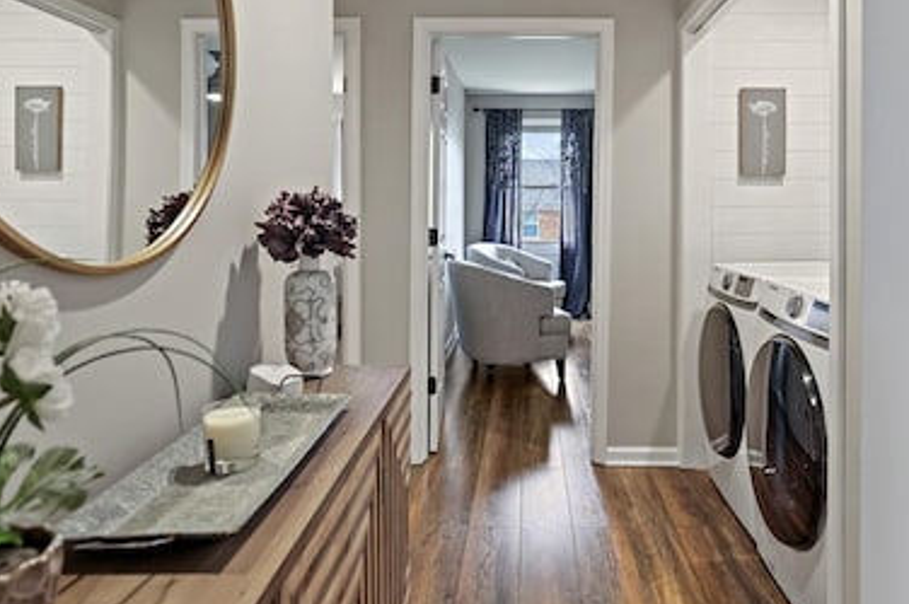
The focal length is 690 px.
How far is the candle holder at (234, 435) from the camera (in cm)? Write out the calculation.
Opposite edges: (234, 396), (233, 472)
Actual size ≈ 11.5 cm
Size in pixels = √((234 - 233)² + (472 - 396)²) = 76 px
Distance = focal length × actual size / size in pixels = 690 × 11.5 / 76 = 104.4 cm
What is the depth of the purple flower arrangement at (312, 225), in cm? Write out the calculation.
Opposite edges: (255, 225), (358, 225)
Actual size ≈ 23.1 cm
Size in pixels = 358 - 255 = 103 px
Distance = focal length × actual size / size in pixels = 690 × 23.1 / 103 = 154.7 cm
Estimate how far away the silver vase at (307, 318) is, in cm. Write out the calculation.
Opposite edges: (311, 258), (310, 379)
Actual size ≈ 27.9 cm
Size in pixels = √((311 - 310)² + (379 - 258)²) = 121 px
Distance = focal length × actual size / size in pixels = 690 × 27.9 / 121 = 159.1 cm
